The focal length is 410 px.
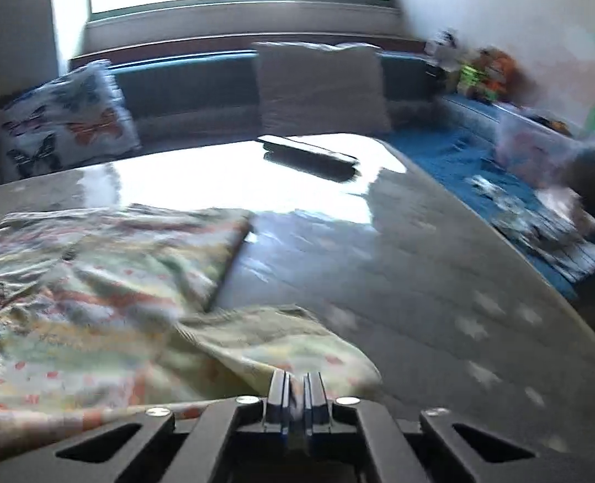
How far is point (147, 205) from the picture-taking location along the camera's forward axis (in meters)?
0.464

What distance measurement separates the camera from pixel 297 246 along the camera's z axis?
38.9cm

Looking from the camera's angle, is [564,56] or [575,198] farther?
[564,56]

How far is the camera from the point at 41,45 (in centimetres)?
157.5

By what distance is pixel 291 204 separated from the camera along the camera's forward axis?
0.468m

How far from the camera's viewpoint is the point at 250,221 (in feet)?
1.390

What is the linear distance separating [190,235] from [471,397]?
284 mm

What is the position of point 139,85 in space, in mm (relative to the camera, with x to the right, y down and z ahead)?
(-719, -735, 1693)

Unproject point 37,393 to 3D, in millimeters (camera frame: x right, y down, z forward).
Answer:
(-175, 97, 219)

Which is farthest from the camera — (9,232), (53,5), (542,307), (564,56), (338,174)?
(53,5)

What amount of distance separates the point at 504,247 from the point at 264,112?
157.4cm

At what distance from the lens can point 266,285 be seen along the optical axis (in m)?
0.338

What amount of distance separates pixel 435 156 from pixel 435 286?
1.334 meters

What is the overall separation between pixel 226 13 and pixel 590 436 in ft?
8.744

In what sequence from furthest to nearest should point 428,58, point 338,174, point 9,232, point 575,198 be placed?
point 428,58
point 575,198
point 338,174
point 9,232

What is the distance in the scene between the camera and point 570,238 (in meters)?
0.961

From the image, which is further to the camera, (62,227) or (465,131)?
(465,131)

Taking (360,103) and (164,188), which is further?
(360,103)

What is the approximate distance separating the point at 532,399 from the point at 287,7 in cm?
265.5

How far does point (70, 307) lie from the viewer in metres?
0.294

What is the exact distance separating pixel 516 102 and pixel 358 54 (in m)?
0.768

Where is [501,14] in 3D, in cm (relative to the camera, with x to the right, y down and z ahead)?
(96.5, -111.7, 157.0)

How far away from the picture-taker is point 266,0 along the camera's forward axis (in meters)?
2.359
